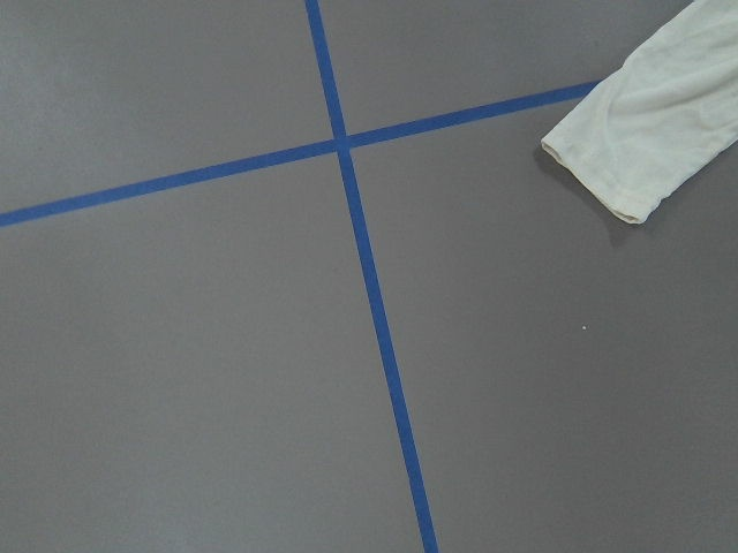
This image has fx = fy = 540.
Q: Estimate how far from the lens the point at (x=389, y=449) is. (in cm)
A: 40
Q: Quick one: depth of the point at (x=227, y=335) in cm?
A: 40
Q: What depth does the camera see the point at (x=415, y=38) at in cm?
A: 41
